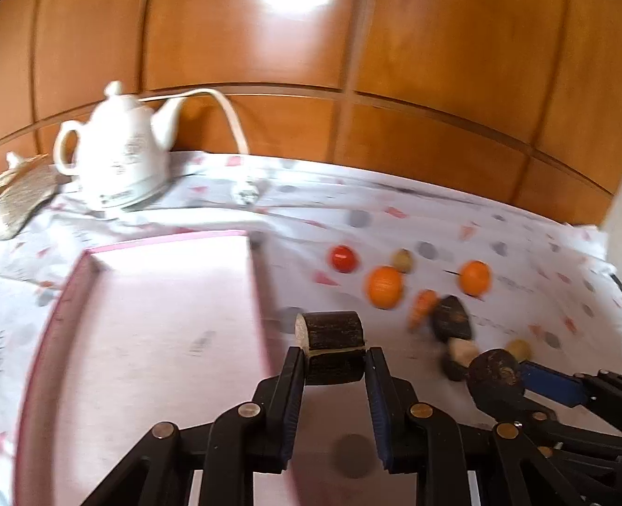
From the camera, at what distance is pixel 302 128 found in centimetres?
46.3

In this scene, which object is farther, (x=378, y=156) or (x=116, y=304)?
(x=378, y=156)

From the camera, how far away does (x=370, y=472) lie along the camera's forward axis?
135mm

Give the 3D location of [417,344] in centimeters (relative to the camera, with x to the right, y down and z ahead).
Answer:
(9.2, 7.9, 22.8)

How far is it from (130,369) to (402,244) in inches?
12.92

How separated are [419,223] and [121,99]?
0.465 meters

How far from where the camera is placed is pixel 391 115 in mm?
440

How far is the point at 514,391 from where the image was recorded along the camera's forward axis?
11.5 cm

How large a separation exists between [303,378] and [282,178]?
0.403m

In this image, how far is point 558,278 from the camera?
34.9 centimetres

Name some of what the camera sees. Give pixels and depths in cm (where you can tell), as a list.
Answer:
- white kettle [115, 160]: 31.4 cm
- dark cut chunk [334, 345]: 11.4 cm
- pink tray [261, 308]

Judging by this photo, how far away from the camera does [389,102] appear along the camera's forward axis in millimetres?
429

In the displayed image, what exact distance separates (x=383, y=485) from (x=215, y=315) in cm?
18.1

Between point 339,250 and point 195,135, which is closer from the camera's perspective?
point 339,250

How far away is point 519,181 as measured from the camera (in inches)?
18.55

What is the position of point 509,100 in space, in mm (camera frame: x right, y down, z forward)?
(356, -296, 381)

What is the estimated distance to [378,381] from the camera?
89 millimetres

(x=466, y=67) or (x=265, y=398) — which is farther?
(x=466, y=67)
